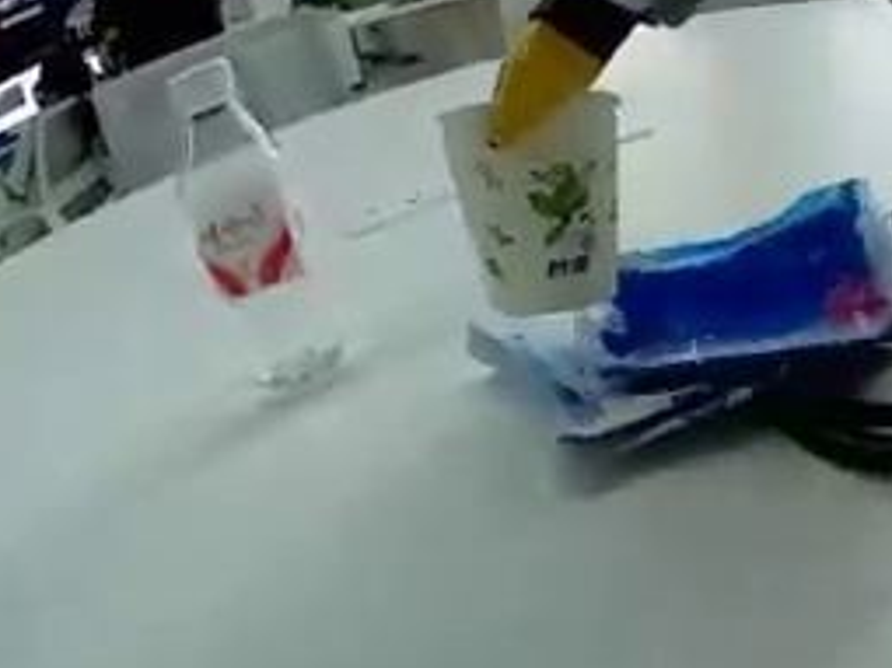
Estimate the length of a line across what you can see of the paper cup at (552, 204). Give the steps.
Actual size ≈ 5.7 cm
Edges: (463, 215), (616, 197)
Size in pixels = √((616 - 463)² + (215 - 197)²) = 154 px
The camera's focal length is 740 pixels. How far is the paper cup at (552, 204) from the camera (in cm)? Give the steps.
Distance from the camera = focal length × actual size / size in pixels = 740 × 5.7 / 154 = 27.4 cm
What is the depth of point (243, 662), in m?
0.239
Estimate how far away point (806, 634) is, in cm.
21.3
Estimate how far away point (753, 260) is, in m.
0.294
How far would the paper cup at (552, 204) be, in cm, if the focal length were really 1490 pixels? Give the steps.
Distance from the camera = focal length × actual size / size in pixels = 1490 × 5.7 / 154 = 55.1 cm
